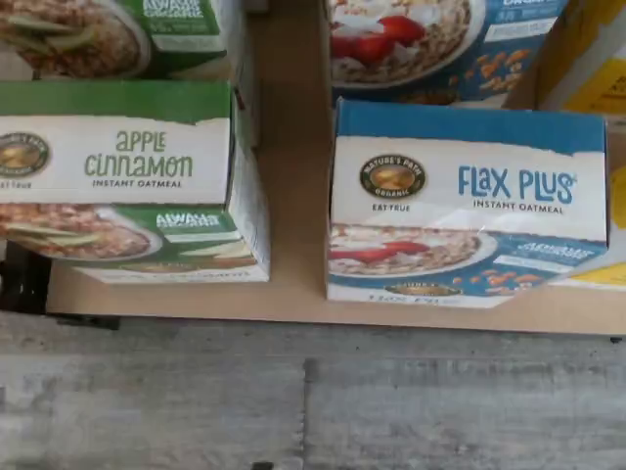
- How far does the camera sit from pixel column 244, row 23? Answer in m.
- 0.392m.
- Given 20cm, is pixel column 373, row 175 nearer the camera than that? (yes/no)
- No.
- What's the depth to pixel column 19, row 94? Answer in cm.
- 27.7cm.
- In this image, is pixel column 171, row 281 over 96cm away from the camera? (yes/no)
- No.
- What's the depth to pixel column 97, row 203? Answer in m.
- 0.265m.
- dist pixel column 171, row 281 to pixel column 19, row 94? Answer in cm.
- 19.4cm.
